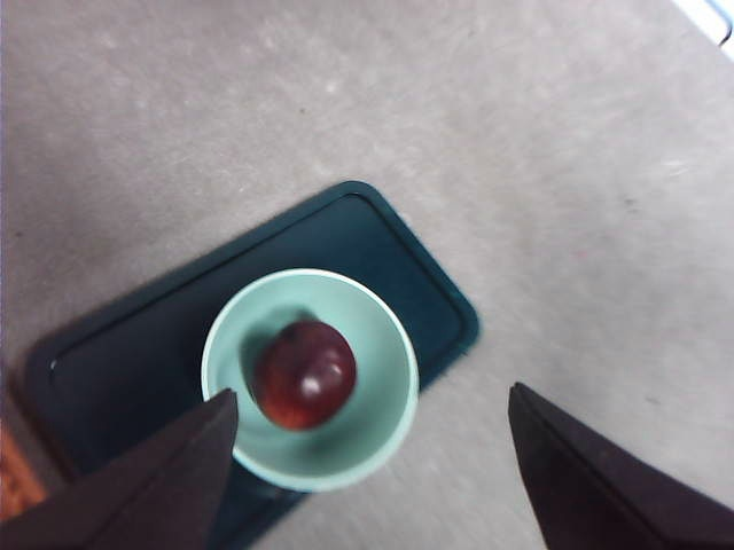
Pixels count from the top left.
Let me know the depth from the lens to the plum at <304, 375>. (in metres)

It's 0.297 metres away.

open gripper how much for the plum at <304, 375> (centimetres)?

About 6.4 centimetres.

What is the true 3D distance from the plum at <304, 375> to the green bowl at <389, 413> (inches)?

Somewhere around 2.3 inches.

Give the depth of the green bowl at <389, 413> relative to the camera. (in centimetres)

Approximately 31.4 centimetres.

